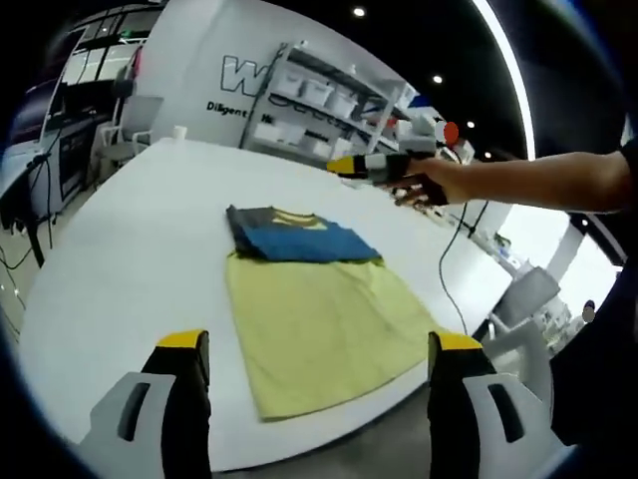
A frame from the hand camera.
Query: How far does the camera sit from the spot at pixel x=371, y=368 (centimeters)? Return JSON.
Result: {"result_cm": 22.9}
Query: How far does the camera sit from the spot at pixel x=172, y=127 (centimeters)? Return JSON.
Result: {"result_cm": 178.8}
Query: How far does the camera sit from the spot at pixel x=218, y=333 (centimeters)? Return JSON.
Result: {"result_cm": 19.5}
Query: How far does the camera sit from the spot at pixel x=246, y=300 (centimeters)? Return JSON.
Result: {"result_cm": 25.1}
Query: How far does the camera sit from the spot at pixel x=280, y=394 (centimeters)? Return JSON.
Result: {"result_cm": 16.4}
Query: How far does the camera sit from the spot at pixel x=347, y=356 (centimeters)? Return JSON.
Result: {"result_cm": 23.5}
